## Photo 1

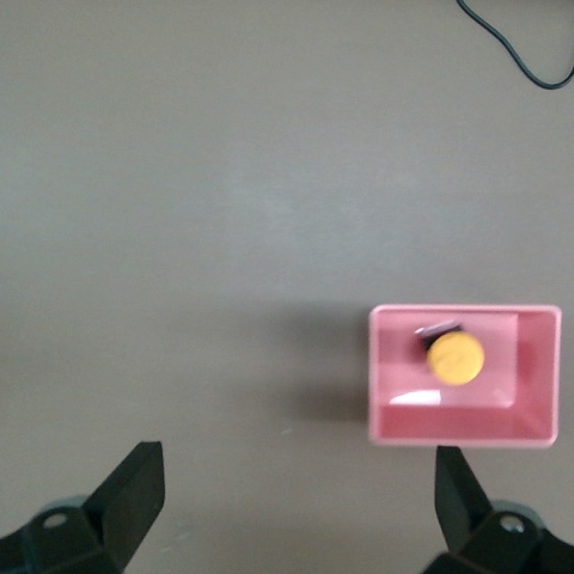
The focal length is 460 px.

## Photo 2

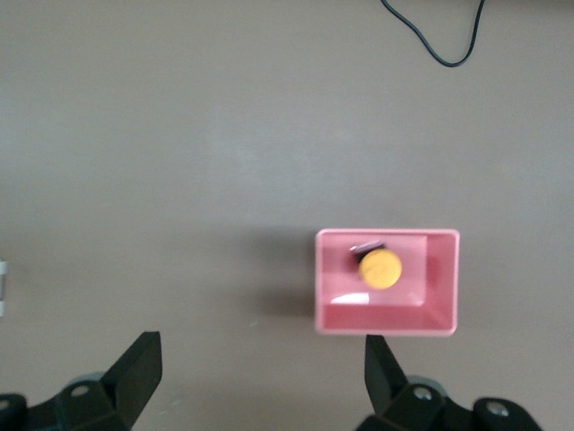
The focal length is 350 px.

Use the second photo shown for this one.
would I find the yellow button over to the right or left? right
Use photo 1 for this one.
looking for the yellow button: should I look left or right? right
